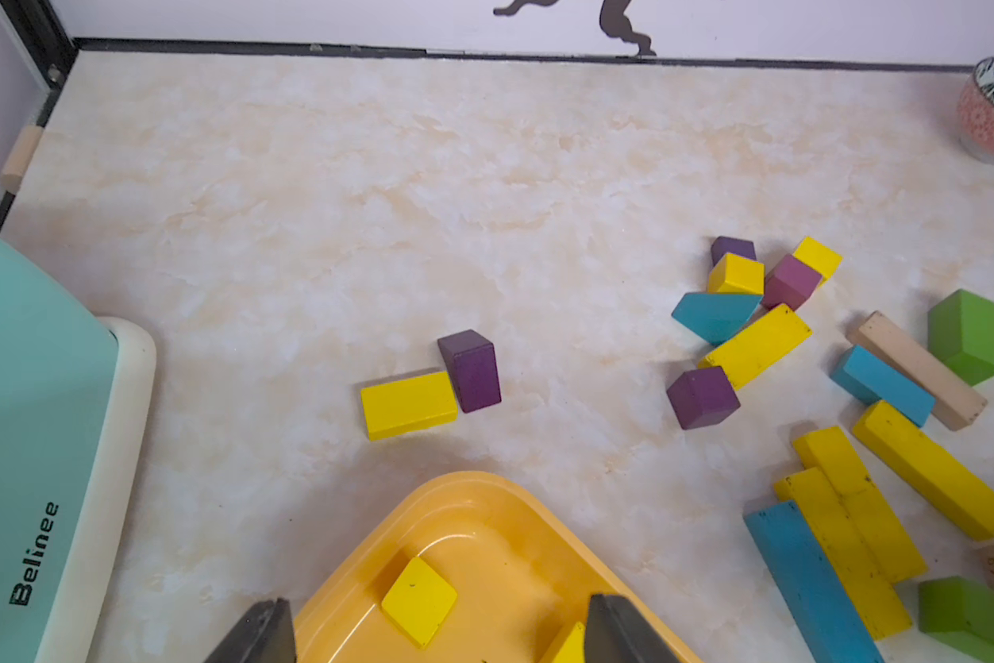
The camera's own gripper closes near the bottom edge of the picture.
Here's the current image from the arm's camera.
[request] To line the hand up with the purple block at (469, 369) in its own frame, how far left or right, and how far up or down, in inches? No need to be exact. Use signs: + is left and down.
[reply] -1, 4
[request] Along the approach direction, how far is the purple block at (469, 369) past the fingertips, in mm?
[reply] 245
